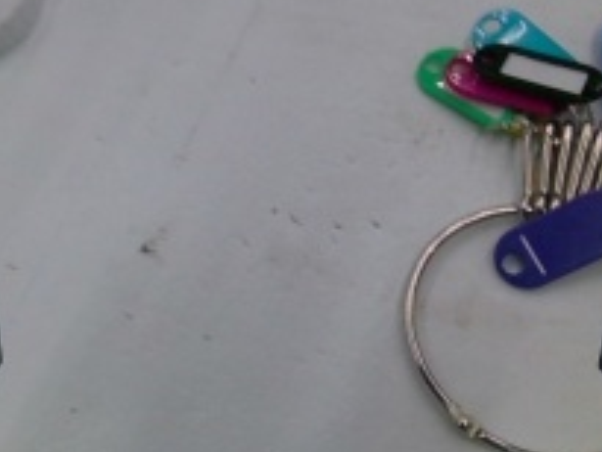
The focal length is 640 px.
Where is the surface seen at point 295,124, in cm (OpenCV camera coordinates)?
(-0.3, -4.2, 26.4)

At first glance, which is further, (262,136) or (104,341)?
(262,136)

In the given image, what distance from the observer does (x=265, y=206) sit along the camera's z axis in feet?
0.821

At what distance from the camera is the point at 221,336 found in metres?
0.231

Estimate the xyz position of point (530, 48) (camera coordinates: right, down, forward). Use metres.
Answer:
(0.087, -0.068, 0.253)

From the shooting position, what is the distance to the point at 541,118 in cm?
24.5

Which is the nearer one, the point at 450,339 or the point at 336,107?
the point at 450,339

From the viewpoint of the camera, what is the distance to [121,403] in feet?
0.733

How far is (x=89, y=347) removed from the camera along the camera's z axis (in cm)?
23.3

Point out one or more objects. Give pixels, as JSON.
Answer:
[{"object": "key ring", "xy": [471, 350]}]

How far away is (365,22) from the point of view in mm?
282

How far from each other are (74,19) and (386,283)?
197 mm

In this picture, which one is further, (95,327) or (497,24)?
(497,24)

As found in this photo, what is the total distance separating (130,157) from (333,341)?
11.5 centimetres

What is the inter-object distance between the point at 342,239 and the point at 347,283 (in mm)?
17

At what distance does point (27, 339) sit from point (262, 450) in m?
0.099

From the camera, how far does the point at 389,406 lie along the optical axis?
0.217 m

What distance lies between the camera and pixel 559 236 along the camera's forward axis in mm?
228
